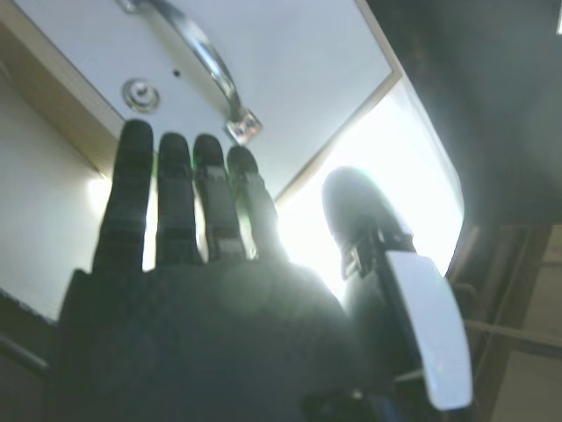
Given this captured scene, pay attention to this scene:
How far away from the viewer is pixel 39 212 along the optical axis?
0.958 feet

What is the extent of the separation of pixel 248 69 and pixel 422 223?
0.566m

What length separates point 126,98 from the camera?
18.7 centimetres

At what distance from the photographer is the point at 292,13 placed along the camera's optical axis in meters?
0.252

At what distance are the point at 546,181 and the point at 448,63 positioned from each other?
403mm

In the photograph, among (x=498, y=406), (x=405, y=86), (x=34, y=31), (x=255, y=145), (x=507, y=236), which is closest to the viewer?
(x=34, y=31)

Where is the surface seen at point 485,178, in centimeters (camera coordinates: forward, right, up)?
(78.5, 58.5, 13.8)

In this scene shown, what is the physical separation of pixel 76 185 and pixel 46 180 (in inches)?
1.14

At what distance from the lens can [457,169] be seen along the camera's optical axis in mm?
818

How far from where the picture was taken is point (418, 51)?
0.705 meters

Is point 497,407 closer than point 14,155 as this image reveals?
No

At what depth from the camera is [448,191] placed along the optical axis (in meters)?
0.716

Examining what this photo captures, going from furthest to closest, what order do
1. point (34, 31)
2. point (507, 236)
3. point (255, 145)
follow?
point (507, 236), point (255, 145), point (34, 31)

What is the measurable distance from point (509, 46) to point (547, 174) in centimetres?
33.9

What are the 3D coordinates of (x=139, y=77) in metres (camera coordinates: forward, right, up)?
(0.190, -0.100, 0.104)

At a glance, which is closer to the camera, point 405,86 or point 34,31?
point 34,31

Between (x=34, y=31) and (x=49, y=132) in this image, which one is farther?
(x=49, y=132)

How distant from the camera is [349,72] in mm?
286

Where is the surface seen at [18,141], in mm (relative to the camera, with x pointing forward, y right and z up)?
(285, -286, 92)

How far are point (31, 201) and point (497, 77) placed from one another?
36.42 inches

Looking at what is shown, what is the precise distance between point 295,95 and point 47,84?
0.632 ft

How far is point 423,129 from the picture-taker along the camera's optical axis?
2.165 feet

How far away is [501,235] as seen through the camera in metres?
2.623
